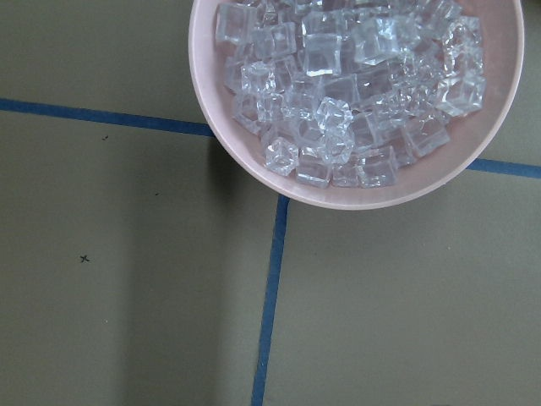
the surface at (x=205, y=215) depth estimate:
35 cm
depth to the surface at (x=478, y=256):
34 cm
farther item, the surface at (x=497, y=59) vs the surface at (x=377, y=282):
the surface at (x=377, y=282)
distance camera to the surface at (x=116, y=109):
34 cm
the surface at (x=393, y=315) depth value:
34 cm
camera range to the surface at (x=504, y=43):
25 cm
